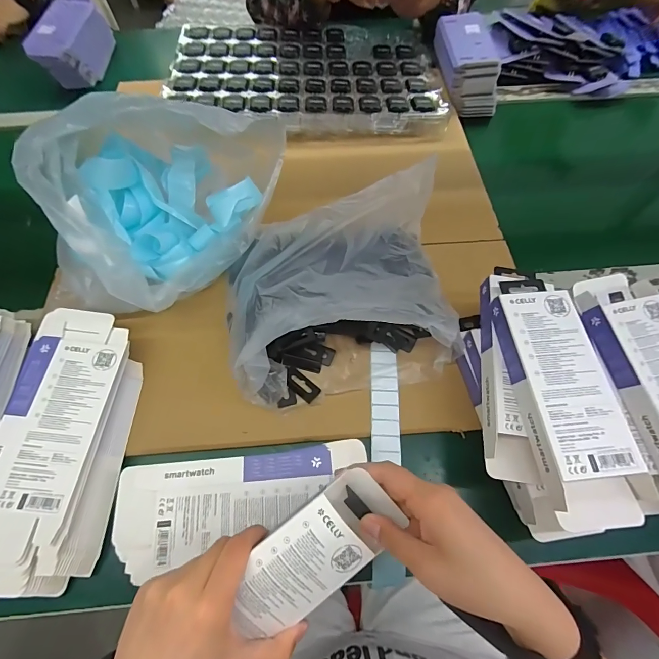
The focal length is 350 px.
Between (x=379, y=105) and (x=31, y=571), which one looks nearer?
(x=31, y=571)

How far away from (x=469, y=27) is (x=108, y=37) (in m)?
0.73

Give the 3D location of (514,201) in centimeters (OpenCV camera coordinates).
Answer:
(66.6, -45.9, 124.3)

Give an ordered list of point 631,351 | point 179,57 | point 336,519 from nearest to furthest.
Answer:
point 336,519
point 631,351
point 179,57

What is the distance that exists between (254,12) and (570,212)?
105.7 cm

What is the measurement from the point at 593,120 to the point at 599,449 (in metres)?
1.18

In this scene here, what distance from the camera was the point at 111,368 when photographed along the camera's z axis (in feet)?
1.23

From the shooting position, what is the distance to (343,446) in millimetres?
353

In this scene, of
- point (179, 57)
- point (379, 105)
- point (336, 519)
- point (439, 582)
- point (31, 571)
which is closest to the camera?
point (439, 582)

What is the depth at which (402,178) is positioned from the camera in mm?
400

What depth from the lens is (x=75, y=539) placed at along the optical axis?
329mm

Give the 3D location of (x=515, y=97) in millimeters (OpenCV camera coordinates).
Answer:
(369, -460, 685)

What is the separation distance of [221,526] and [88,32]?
918mm

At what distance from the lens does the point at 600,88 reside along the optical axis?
2.227ft

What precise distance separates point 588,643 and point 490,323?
25.0 centimetres

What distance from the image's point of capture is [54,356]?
37.4 cm

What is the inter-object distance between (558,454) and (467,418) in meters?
0.11

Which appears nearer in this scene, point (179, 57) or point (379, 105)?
point (379, 105)

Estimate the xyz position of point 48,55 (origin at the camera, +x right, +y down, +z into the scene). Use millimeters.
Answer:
(-503, -490, 618)

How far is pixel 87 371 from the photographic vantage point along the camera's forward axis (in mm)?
374

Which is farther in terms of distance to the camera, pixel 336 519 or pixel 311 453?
pixel 311 453

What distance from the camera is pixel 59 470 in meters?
0.33

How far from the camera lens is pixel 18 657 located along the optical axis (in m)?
0.91
